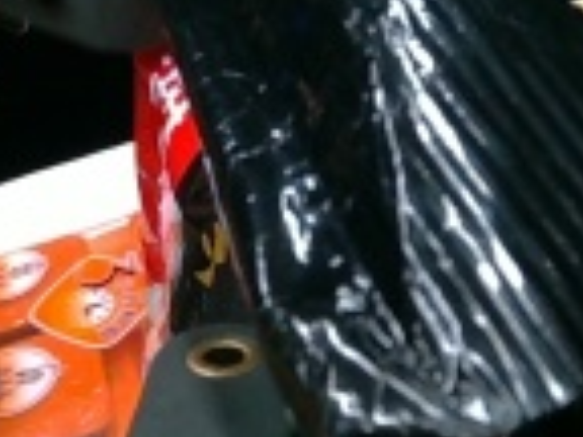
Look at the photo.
(1) How much extra distance from the camera does the spot at column 188, row 228 have compared with the spot at column 163, row 406 in centimetres? Just the number.
Solution: 7
(2) what is distance between the spot at column 155, row 127 and the orange pouch at column 42, row 350
Answer in centimetres. Just the number.
Solution: 24
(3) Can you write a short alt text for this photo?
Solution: A blurry close-up of shiny black wrapping beside brightly coloured packaging.
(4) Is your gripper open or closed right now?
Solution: I can't tell, because the gripper's jaws aren't clearly visible in this view.
(5) The orange pouch at column 42, row 350 and the spot at column 410, row 6: which one is nearer to the camera?
Solution: spot at column 410, row 6
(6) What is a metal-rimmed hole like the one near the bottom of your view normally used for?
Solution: A hole like that is normally used to pass a fastener, cord or hook through without wearing the edges.
(7) i need the depth for the spot at column 301, row 176
Answer in centimetres. Just the number.
Solution: 7
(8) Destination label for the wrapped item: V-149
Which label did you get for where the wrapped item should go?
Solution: V-149
